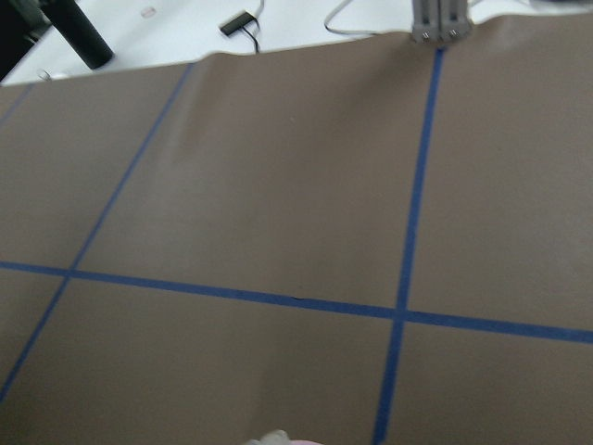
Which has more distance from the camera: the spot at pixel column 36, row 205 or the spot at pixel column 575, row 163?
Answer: the spot at pixel column 36, row 205
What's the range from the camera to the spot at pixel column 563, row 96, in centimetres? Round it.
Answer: ~41cm
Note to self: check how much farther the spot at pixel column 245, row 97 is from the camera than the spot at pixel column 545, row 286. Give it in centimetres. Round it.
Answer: ~21cm
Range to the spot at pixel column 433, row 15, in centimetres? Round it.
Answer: ~51cm
